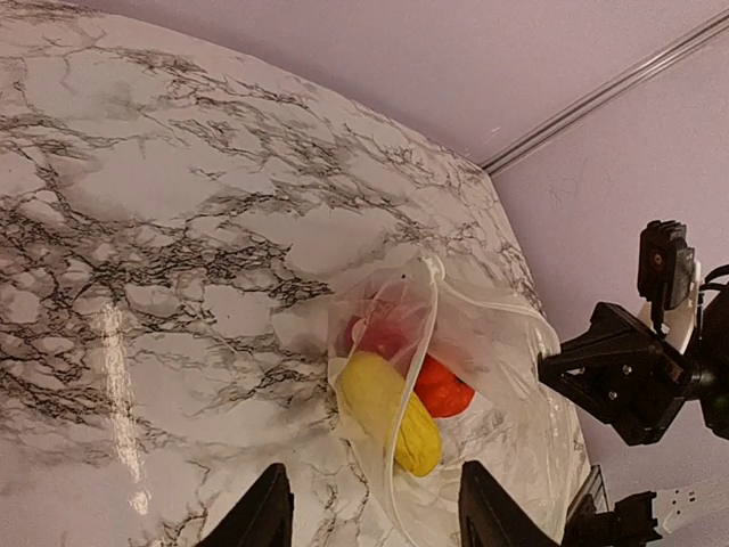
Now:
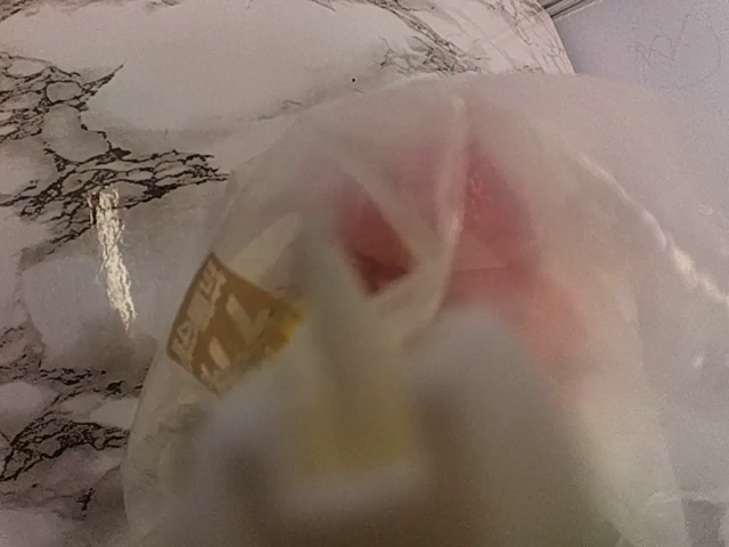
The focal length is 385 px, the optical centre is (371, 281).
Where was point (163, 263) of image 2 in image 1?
[317, 320]
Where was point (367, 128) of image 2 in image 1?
[380, 274]
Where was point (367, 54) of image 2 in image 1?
[377, 237]
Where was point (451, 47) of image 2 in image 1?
[417, 224]
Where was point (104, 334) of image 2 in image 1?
[300, 340]
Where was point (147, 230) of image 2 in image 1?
[311, 308]
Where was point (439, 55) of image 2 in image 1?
[410, 231]
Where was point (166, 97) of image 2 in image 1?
[310, 259]
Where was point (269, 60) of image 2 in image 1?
[341, 244]
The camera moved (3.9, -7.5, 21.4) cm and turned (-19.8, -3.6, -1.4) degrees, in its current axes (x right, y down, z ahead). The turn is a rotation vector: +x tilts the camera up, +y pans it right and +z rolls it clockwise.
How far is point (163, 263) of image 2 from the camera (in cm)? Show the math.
In image 1: (317, 320)
Lens distortion: too large to triangulate
Depth ≈ 10.6 cm
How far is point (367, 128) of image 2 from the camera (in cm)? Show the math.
In image 1: (380, 274)
Lens distortion: too large to triangulate
Depth ≈ 16.7 cm
